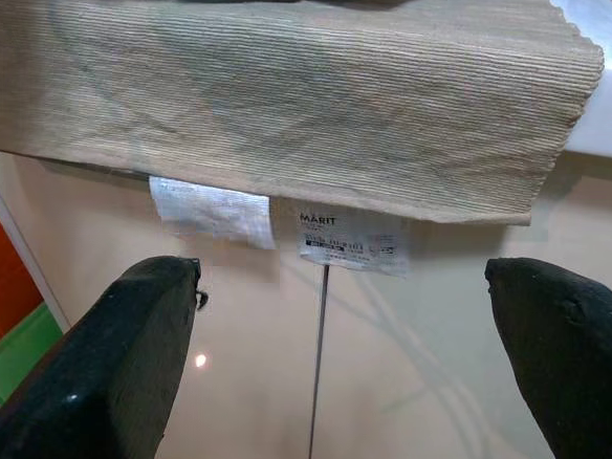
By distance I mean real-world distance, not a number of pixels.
What is the Euclidean distance between pixel (38, 285) and pixel (510, 121)?
44.3 cm.
What is the depth value of pixel (140, 103)?
21.3 cm.
Estimate the real-world distance between pixel (140, 103) and pixel (248, 283).
15.4 cm.
So how far is pixel (168, 112) from pixel (271, 34)?
7.0 cm.
